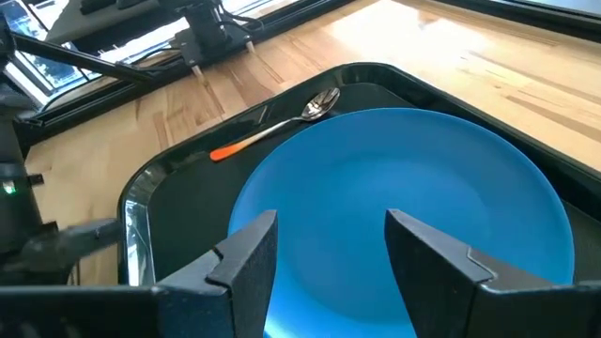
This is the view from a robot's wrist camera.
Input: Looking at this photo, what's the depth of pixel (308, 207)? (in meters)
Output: 0.279 meters
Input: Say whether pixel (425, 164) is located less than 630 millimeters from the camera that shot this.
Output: Yep
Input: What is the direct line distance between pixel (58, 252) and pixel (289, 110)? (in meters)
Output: 0.273 meters
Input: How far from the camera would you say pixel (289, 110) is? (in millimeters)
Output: 390 millimeters
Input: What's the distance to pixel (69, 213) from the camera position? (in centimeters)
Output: 37.1 centimeters
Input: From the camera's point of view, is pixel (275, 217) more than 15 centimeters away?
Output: Nope
